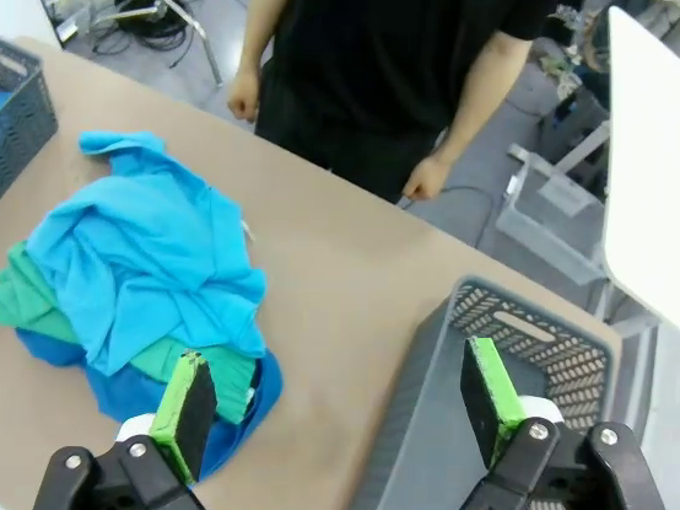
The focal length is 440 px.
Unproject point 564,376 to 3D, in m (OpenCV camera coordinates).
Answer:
(0.289, 0.157, 0.511)

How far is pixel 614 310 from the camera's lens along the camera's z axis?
173.6 centimetres

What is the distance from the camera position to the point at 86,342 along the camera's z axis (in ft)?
1.166

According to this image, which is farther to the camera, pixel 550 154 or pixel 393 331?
pixel 550 154

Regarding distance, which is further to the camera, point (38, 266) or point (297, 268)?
point (297, 268)

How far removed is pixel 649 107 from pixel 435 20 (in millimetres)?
810

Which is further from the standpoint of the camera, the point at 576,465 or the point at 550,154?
the point at 550,154

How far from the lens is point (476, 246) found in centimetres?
169.9

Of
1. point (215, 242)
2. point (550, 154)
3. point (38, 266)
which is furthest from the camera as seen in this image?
point (550, 154)

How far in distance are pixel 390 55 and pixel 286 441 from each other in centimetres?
50.9

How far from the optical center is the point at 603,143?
173.1 cm

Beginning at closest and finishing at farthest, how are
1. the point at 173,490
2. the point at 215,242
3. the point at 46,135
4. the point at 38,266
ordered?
the point at 173,490
the point at 38,266
the point at 215,242
the point at 46,135

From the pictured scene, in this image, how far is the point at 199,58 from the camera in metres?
1.795

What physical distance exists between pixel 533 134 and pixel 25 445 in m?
2.289

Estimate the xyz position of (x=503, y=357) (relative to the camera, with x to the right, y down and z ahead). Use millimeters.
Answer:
(213, 133, 545)

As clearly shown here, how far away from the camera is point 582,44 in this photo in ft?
8.229

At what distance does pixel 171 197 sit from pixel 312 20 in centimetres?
33.3

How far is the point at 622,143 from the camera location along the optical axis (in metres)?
0.817

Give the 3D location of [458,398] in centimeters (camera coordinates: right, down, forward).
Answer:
(14.4, 17.5, 51.1)

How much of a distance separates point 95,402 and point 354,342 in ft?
1.015

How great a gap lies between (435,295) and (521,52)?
36.7cm

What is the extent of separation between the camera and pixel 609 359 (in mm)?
440

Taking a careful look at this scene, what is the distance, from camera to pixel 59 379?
0.424m
